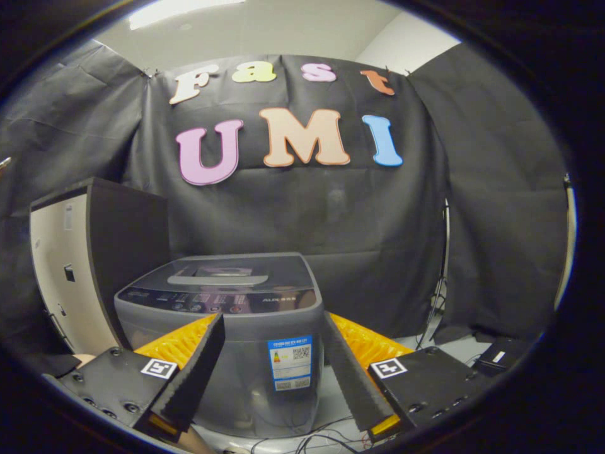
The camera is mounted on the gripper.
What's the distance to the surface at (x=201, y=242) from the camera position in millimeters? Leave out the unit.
682
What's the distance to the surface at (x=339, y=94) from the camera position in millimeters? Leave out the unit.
731
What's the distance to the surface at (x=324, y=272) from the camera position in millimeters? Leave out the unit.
704
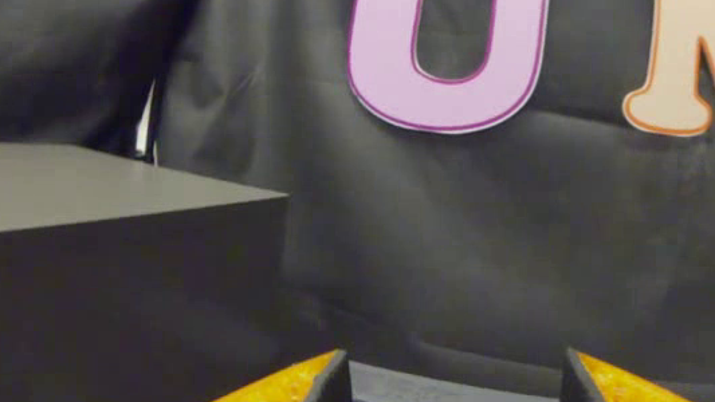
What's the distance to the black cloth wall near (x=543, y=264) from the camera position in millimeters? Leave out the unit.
476
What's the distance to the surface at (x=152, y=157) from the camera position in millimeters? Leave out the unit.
696
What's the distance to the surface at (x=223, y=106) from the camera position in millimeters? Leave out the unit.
650
